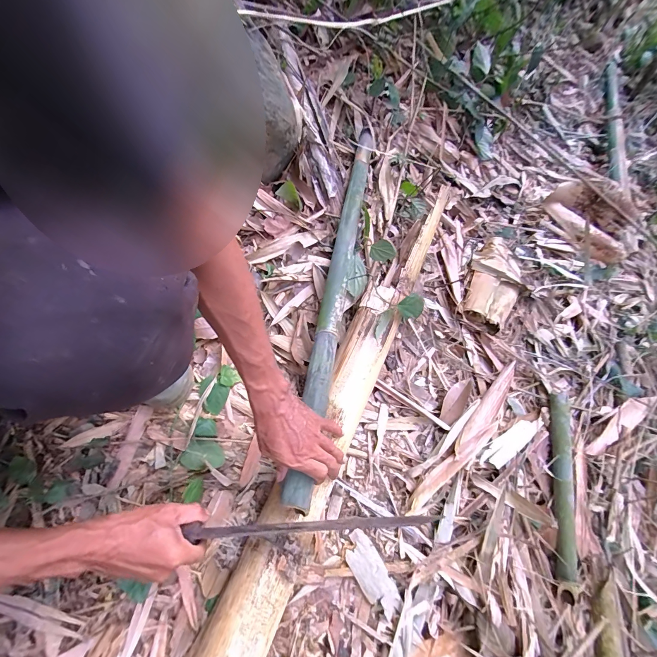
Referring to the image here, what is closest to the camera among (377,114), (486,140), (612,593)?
(612,593)

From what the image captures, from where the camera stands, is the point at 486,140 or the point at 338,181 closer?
the point at 338,181

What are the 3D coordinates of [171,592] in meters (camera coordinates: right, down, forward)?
(-0.212, 0.355, 0.438)

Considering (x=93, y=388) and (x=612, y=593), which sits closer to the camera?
(x=93, y=388)

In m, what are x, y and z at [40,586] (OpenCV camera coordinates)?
(-0.366, 0.328, 0.413)

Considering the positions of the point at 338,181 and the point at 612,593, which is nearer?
the point at 612,593

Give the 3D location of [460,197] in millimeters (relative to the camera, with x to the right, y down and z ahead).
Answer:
(429, -426, 1055)

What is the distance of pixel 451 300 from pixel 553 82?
170.8cm

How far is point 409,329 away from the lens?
70.3cm

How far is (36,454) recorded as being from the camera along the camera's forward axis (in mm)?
460

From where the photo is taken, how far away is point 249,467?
0.516 m

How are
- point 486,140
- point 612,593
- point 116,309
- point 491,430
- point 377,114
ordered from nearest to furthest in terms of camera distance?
point 116,309 → point 612,593 → point 491,430 → point 377,114 → point 486,140

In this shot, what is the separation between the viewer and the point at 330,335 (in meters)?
0.542

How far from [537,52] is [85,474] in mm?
1916

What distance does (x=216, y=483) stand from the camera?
0.485 m

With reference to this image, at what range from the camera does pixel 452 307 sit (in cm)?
79.9

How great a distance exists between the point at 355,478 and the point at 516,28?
1457 mm

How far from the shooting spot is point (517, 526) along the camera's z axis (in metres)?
0.592

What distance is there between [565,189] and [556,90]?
1.050 meters

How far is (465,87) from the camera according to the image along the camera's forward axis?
105.1 centimetres

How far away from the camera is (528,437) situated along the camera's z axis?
67.3 cm

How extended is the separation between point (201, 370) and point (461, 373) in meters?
0.537

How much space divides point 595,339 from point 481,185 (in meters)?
0.581
